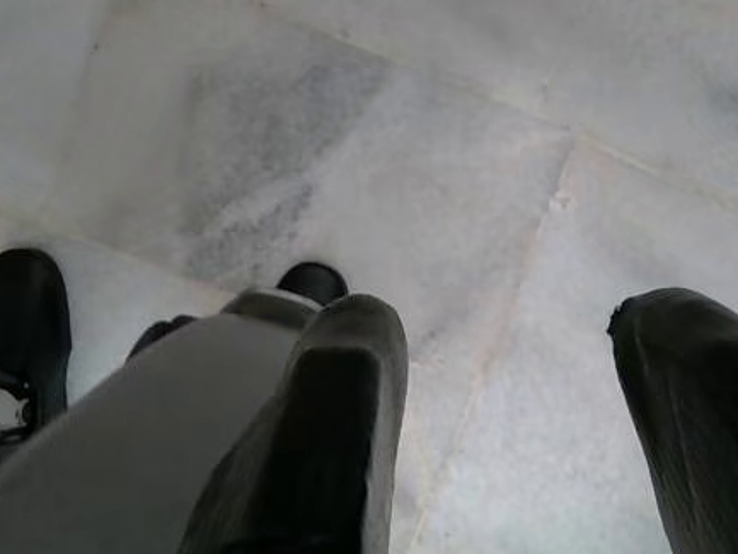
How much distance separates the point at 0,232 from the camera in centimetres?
64.9

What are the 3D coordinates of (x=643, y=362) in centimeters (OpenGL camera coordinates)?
(3.6, -1.1, -8.8)

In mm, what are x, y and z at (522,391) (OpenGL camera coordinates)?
(141, -104, -629)

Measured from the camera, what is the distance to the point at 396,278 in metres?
0.63

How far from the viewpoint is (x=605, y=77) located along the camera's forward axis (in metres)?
0.61

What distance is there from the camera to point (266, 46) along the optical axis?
24.54 inches

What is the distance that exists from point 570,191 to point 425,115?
0.489 ft

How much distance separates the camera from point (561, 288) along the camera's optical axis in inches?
24.43

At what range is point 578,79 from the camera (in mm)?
610

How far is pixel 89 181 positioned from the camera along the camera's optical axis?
64.1cm

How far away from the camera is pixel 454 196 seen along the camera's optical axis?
0.62m

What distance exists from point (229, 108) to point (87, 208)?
0.16 meters

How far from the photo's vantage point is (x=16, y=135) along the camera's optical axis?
25.24 inches

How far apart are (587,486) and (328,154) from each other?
15.23 inches

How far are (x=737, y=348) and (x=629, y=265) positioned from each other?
57.8cm

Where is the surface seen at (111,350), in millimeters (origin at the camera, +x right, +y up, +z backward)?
(-236, -67, -652)

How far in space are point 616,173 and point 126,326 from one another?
47.0cm

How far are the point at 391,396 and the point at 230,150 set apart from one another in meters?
0.58
